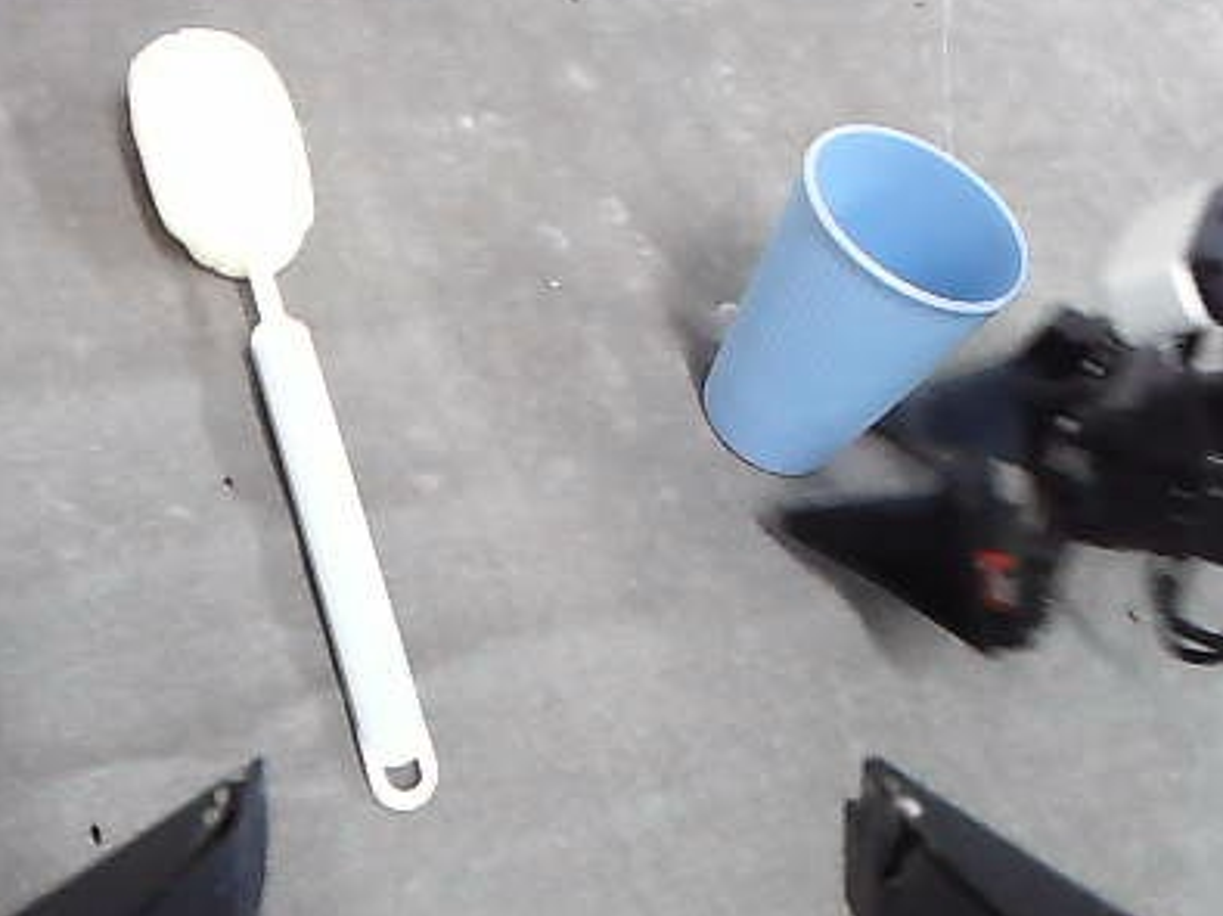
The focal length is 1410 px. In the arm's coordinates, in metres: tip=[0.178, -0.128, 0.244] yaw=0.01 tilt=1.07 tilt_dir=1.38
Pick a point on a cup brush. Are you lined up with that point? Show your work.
Cup brush: pixel (293, 402)
Where the gripper would land if lowered vertically: below the picture
Error right in the picture: about -0.013 m
Error up in the picture: about 0.242 m
Picture right, in the arm's axes = (cos(yaw), sin(yaw)) = (cos(0.01), sin(0.01)) = (1.000, 0.010)
Picture up, in the arm's axes = (-sin(yaw), cos(yaw)) = (-0.010, 1.000)
Move = error right * picture right + error up * picture up = -0.013 * (1.000, 0.010) + 0.242 * (-0.010, 1.000) = (-0.015, 0.242) m
New position = tip + move = (0.178, -0.128) + (-0.015, 0.242) = (0.163, 0.114) m
Distance to move = sqrt((-0.015)^2 + 0.242^2) = 0.242 m
Lined up (within 0.02 m)? 0.242 >= 0.02, so no
